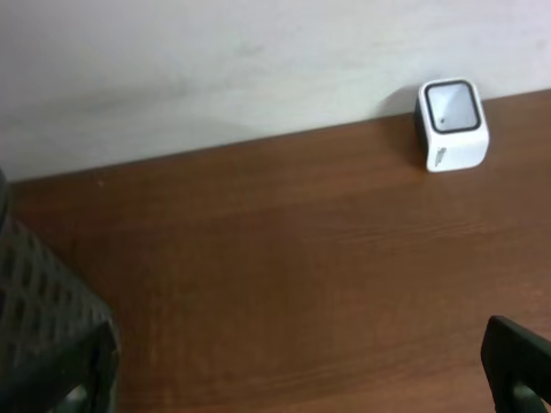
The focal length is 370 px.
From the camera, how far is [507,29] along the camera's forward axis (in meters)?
0.53

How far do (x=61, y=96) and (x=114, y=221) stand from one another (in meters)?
0.21

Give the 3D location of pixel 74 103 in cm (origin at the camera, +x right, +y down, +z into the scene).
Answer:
(-31.2, -16.0, 59.9)

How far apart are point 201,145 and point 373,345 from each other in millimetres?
449

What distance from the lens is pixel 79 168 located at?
2.347 ft

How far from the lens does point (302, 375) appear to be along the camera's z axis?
45.5 cm

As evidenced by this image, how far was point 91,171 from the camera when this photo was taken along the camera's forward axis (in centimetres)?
70.7

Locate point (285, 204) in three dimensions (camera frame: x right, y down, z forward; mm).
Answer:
(17, -3, 596)

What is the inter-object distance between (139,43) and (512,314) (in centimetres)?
60.9

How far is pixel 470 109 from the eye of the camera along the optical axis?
1.773ft

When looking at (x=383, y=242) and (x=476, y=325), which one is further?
(x=383, y=242)

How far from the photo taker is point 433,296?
477mm

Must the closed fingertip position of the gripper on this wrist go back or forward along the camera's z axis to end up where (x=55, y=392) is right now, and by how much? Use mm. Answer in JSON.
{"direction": "back", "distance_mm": 20}

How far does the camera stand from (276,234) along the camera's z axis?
568mm

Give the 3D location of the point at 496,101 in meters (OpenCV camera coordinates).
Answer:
(0.395, -0.188, 0.637)

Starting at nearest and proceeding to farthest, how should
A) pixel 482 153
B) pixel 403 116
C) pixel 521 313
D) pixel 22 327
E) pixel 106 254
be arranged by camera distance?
1. pixel 22 327
2. pixel 521 313
3. pixel 482 153
4. pixel 106 254
5. pixel 403 116

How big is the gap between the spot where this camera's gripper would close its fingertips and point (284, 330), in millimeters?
414

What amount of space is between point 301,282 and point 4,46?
20.00 inches

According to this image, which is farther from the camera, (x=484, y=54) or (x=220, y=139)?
(x=220, y=139)

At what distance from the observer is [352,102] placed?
629mm

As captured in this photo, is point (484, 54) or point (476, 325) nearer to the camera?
point (476, 325)

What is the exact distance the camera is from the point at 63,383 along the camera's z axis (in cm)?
7.7

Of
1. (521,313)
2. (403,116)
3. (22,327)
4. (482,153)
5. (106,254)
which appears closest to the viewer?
(22,327)

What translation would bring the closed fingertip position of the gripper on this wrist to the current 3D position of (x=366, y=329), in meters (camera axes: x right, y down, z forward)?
(0.112, 0.124, 0.375)

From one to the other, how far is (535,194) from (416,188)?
0.17 metres

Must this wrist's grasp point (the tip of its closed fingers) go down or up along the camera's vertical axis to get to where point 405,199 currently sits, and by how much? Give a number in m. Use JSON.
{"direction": "up", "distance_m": 0.046}

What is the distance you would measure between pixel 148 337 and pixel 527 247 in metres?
0.53
